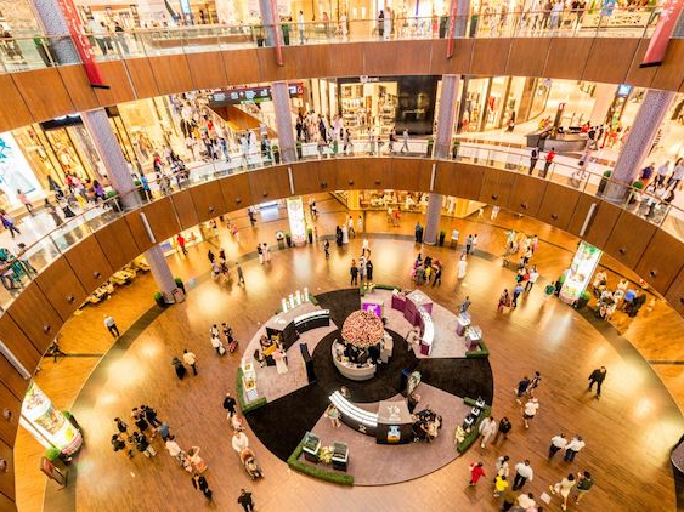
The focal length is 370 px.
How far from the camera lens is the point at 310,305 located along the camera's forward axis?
58.8ft

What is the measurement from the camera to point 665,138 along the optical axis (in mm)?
18862

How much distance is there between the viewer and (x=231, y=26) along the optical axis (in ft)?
50.4

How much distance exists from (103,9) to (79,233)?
16646mm

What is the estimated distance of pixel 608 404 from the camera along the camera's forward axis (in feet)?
43.5

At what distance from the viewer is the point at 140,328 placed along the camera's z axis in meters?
17.5

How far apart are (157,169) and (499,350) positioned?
54.7 feet

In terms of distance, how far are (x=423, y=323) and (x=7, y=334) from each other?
1377 cm

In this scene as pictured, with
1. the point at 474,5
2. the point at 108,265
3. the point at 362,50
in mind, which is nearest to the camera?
the point at 108,265

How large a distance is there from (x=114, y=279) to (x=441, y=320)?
680 inches

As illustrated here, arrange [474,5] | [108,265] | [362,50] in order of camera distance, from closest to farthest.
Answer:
[108,265] → [362,50] → [474,5]

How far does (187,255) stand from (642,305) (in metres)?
23.6

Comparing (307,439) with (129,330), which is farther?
(129,330)

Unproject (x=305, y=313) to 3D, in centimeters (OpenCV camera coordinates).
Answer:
(-169, 269, 1732)

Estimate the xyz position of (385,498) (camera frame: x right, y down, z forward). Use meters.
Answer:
(1.32, 7.30, 11.18)

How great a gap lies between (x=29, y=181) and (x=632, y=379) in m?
26.6

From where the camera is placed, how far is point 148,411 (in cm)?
1284

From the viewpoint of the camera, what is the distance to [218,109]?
24873 millimetres

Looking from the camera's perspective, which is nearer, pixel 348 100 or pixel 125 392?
pixel 125 392

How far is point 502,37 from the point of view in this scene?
14.9 metres

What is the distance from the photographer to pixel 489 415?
13.0 metres

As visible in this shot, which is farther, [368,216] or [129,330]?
[368,216]

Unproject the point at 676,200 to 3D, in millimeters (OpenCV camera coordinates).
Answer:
(11673, -1931, 12912)
